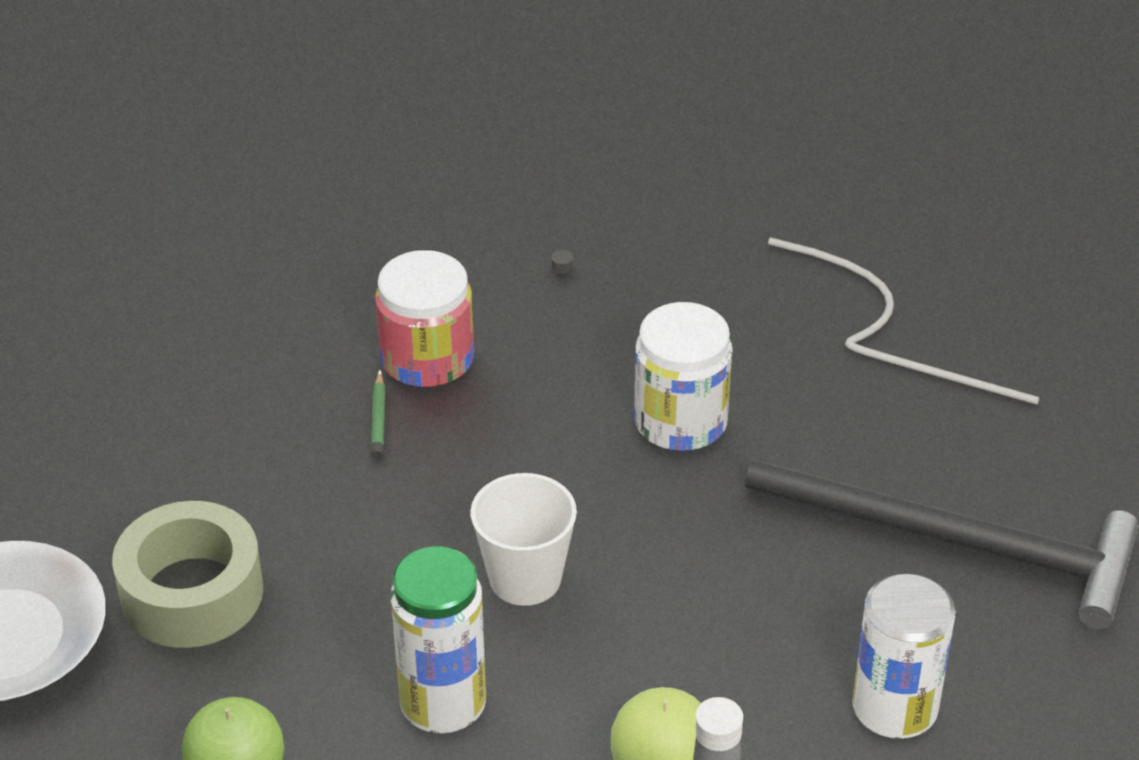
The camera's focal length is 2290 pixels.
Prompt: distance from camera to the can located at (902, 655), in m? A rough figure will do.
Response: Approximately 1.7 m.

Prompt: How far is the jar located at (439, 639) from the can located at (902, 655), in m? A rough figure will do.
Response: Approximately 0.3 m.

Prompt: What depth would a depth sensor at the camera report for the jar located at (439, 639), in m? A rough figure will do.
Response: Approximately 1.7 m.

Prompt: Roughly how far is the point at (134, 620) from the point at (128, 378) in the actual scene, in m? A rough figure will do.
Response: Approximately 0.3 m.

Prompt: Is the camera more than 4.3 m away from the point at (409, 709)?
Response: No.

Prompt: How far away from the viewer does the point at (658, 367) sit, in m? A rough figure will do.
Response: Approximately 1.9 m.

